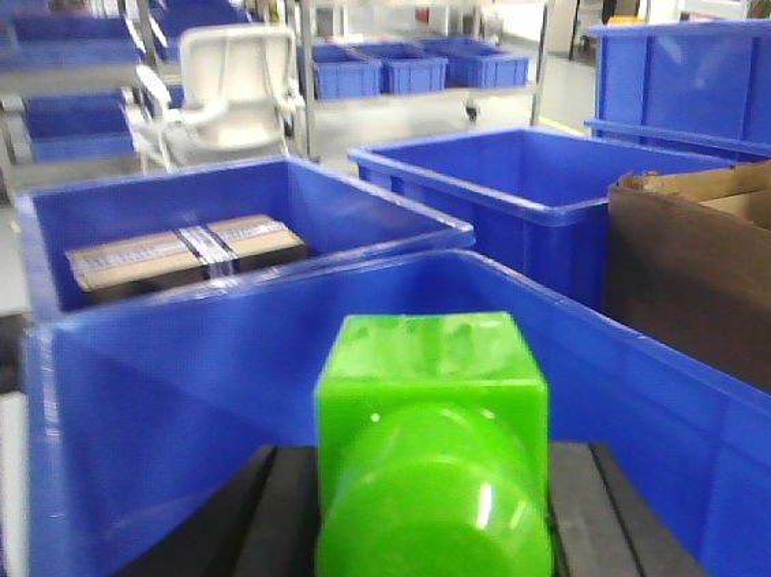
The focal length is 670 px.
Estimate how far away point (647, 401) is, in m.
0.40
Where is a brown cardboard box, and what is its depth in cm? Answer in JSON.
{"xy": [737, 273], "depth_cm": 54.8}
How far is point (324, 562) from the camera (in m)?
0.08
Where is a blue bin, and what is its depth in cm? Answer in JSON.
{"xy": [165, 411], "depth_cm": 46.7}
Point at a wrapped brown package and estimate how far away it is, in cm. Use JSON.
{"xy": [184, 251], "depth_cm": 81.1}
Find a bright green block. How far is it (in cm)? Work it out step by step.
Location: (430, 396)
Edge pixels: (318, 483), (547, 483)
Size in the image = 547 - 318 = 229 px
Physical size ~ 3.1 cm
Distance from the camera = focal length * physical size / size in the image = 670 * 3.1 / 229 = 9.1 cm
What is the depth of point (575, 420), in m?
0.45
